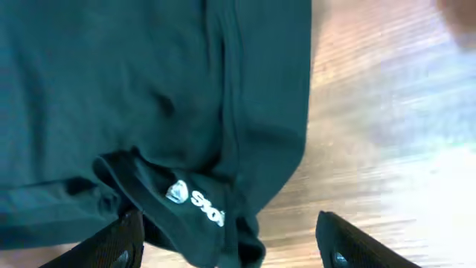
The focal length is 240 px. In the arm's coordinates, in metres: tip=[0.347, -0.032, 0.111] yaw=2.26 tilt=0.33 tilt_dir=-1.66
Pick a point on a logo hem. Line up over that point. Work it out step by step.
Logo hem: pixel (195, 197)
Where the gripper would land: (268, 148)
Offset right in the picture ≈ -0.060 m
Offset up in the picture ≈ -0.043 m
Picture right, in the arm's axes = (cos(yaw), sin(yaw)) = (cos(2.26), sin(2.26)) = (-0.636, 0.772)
Picture up, in the arm's axes = (-sin(yaw), cos(yaw)) = (-0.772, -0.636)
Move = offset right × picture right + offset up × picture up = -0.060 × (-0.636, 0.772) + (-0.043) × (-0.772, -0.636) = (0.071, -0.019) m
New position = tip + move = (0.347, -0.032) + (0.071, -0.019) = (0.418, -0.051) m
Distance to move = √(0.071² + (-0.019)²) = 0.073 m
Lined up already (within 0.02 m)? 0.073 ≥ 0.02, so no
